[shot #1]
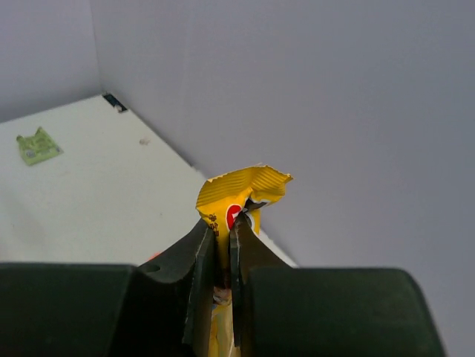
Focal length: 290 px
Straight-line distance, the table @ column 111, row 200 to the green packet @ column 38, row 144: 273 millimetres.
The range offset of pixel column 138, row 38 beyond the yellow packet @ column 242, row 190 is 627 millimetres.
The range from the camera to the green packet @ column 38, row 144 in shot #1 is 776 millimetres.
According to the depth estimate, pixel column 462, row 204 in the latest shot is 424 millimetres from the camera.
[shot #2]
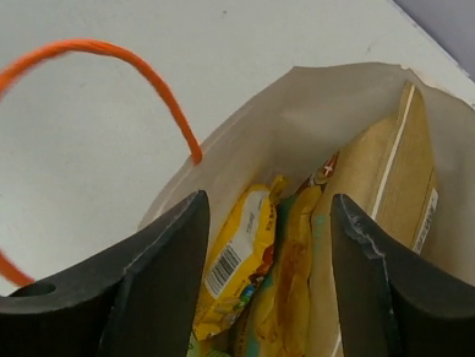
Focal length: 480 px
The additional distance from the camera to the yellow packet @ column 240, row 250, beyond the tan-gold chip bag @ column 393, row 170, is 90 millimetres.
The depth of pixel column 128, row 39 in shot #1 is 789 millimetres.
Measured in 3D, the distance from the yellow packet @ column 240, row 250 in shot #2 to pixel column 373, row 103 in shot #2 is 132 millimetres.
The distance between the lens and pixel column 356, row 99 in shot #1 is 460 millimetres.
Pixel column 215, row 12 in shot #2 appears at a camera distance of 565 millimetres.
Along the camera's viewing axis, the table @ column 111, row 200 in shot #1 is 723 millimetres out.
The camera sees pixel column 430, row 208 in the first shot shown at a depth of 457 millimetres.
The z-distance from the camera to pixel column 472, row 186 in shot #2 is 252 millimetres.
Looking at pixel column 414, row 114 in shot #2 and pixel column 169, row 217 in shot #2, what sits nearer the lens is pixel column 169, row 217 in shot #2.
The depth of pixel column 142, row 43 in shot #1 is 758 millimetres.
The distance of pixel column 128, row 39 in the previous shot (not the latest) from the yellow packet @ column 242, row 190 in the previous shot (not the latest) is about 826 millimetres.
